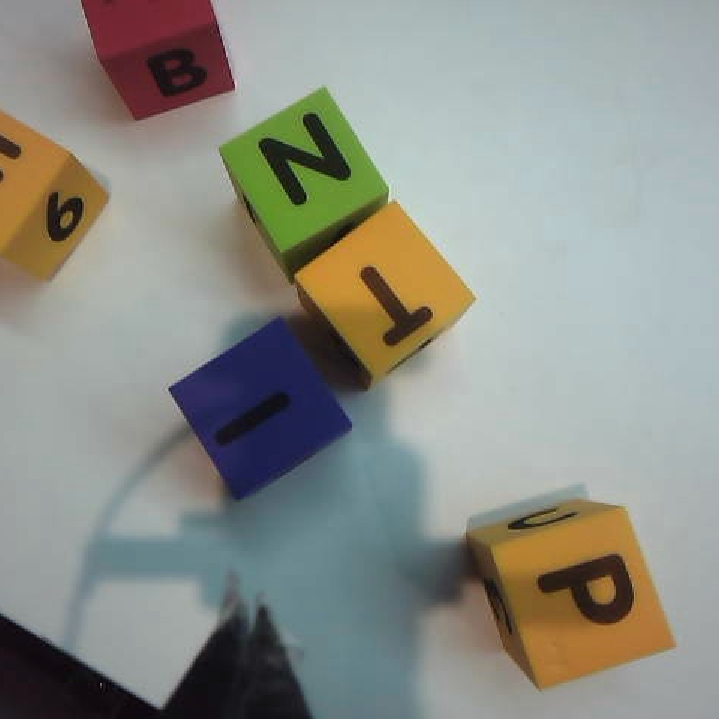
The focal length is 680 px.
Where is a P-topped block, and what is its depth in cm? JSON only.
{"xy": [569, 595], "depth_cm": 24.0}
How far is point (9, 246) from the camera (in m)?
0.27
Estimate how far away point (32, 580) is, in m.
0.30
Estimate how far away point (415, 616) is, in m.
0.29
